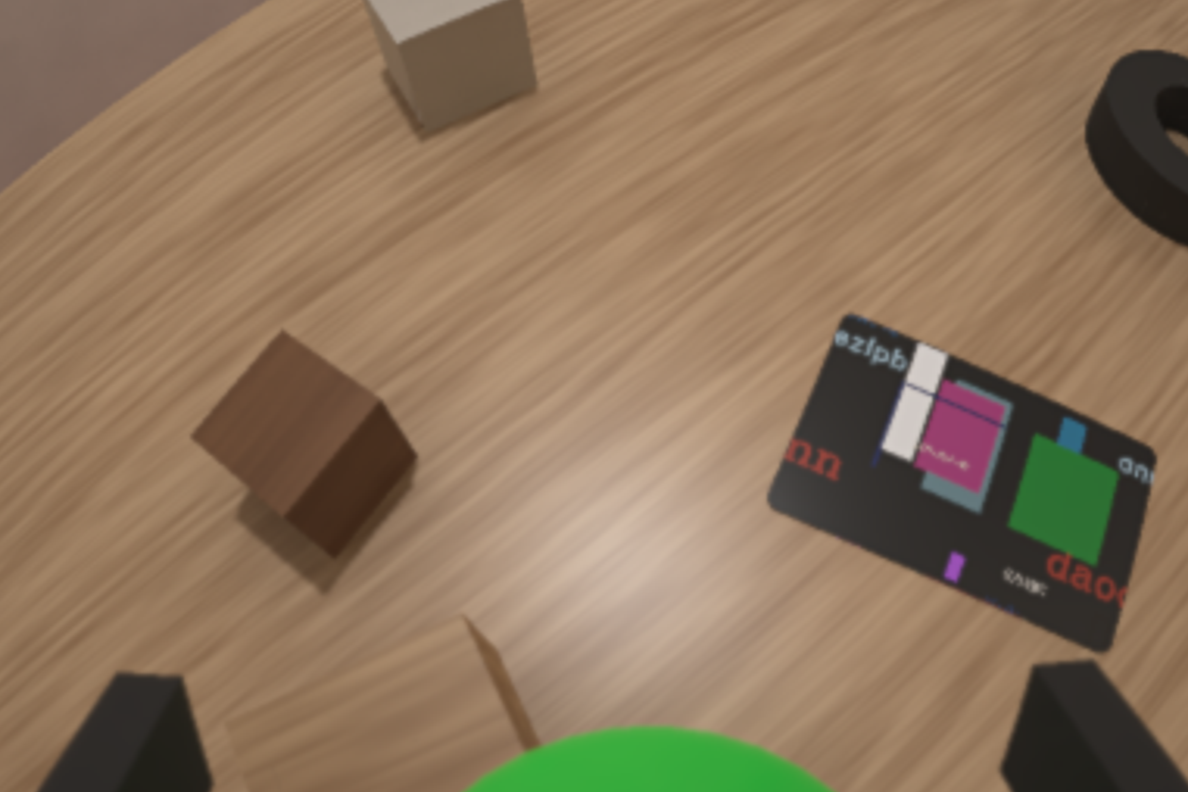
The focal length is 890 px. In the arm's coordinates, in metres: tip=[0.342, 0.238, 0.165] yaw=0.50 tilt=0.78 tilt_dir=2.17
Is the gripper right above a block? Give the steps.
Block: at (378, 756)
Going straight down, the gripper lands at: (633, 766)
Error right in the image ~ -0.042 m
Error up in the image ~ 0.000 m
Image right, in the arm's axes = (cos(yaw), sin(yaw)) = (cos(0.50), sin(0.50)) = (0.878, 0.479)
Image up, in the arm's axes = (-sin(yaw), cos(yaw)) = (-0.479, 0.878)
Move = error right * image right + error up * image up = -0.042 * (0.878, 0.479) + 0.000 * (-0.479, 0.878) = (-0.037, -0.020) m
Target = tip + move = (0.342, 0.238) + (-0.037, -0.020) = (0.305, 0.218) m
Length of the move = sqrt((-0.037)**2 + (-0.020)**2) = 0.042 m
Lined up (within 0.02 m)? 0.042 >= 0.02, so no
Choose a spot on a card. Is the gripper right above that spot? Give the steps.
Card: at (968, 481)
Going straight down, the gripper lands at: (633, 766)
Error right in the image ~ 0.077 m
Error up in the image ~ 0.058 m
Image right, in the arm's axes = (cos(yaw), sin(yaw)) = (cos(0.50), sin(0.50)) = (0.878, 0.479)
Image up, in the arm's axes = (-sin(yaw), cos(yaw)) = (-0.479, 0.878)
Move = error right * image right + error up * image up = 0.077 * (0.878, 0.479) + 0.058 * (-0.479, 0.878) = (0.040, 0.088) m
Target = tip + move = (0.342, 0.238) + (0.040, 0.088) = (0.382, 0.326) m
Length of the move = sqrt(0.040**2 + 0.088**2) = 0.097 m
Lined up (within 0.02 m)? 0.097 >= 0.02, so no
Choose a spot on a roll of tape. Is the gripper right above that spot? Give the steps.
Roll of tape: at (1173, 179)
Going straight down, the gripper lands at: (633, 766)
Error right in the image ~ 0.150 m
Error up in the image ~ 0.133 m
Image right, in the arm's axes = (cos(yaw), sin(yaw)) = (cos(0.50), sin(0.50)) = (0.878, 0.479)
Image up, in the arm's axes = (-sin(yaw), cos(yaw)) = (-0.479, 0.878)
Move = error right * image right + error up * image up = 0.150 * (0.878, 0.479) + 0.133 * (-0.479, 0.878) = (0.068, 0.189) m
Target = tip + move = (0.342, 0.238) + (0.068, 0.189) = (0.410, 0.427) m
Length of the move = sqrt(0.068**2 + 0.189**2) = 0.201 m
Lined up (within 0.02 m)? 0.201 >= 0.02, so no
